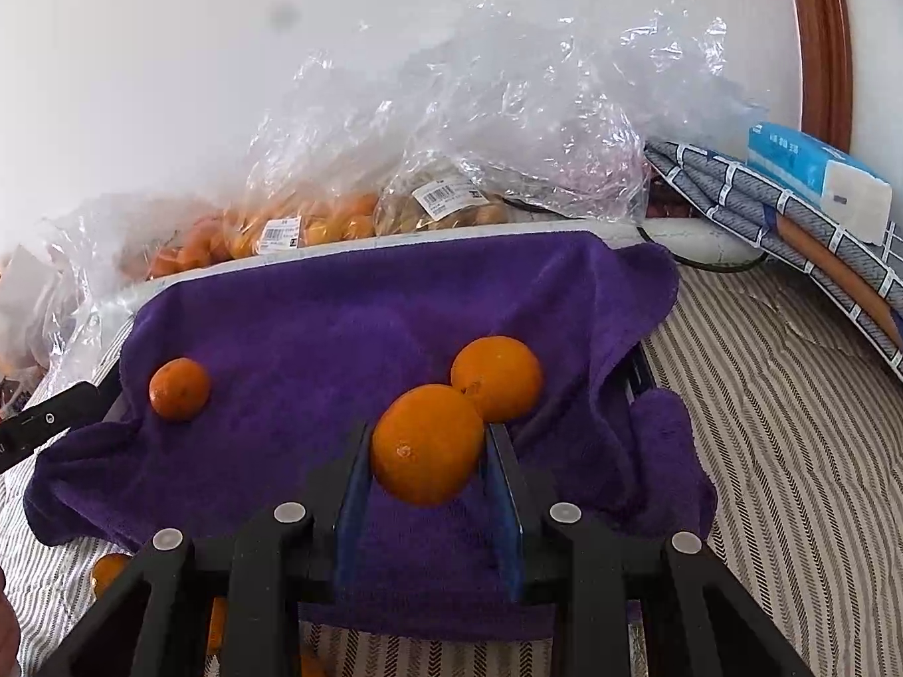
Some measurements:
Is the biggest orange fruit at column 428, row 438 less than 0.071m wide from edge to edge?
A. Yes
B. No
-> A
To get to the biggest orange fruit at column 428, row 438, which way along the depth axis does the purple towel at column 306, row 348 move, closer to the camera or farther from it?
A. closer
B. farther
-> A
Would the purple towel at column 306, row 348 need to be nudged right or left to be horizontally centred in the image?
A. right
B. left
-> A
